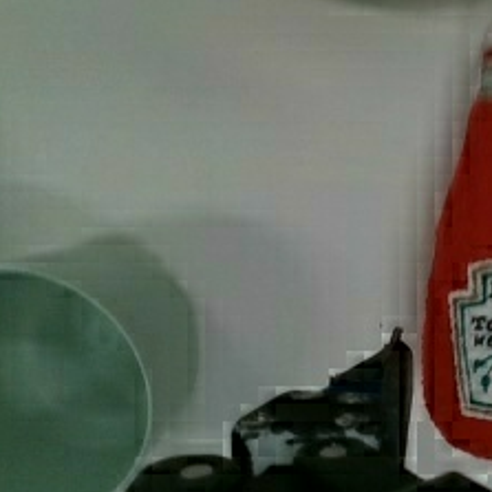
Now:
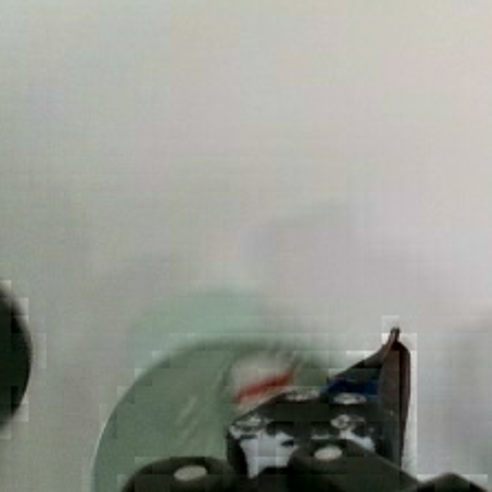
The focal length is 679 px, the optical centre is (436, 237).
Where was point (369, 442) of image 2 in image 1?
on the gripper
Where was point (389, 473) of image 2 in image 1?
on the gripper
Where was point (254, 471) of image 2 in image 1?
on the gripper
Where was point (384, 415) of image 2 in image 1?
on the gripper
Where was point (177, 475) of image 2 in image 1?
on the gripper
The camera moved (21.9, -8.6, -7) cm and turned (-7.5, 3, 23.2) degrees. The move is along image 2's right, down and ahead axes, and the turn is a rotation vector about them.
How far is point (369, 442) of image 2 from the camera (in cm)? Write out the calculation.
Same point in image 1: it moves with the camera, so can't triangulate
Estimated depth ~ 10.8 cm
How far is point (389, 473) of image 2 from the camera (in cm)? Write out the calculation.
Same point in image 1: it moves with the camera, so can't triangulate
Estimated depth ~ 9.7 cm
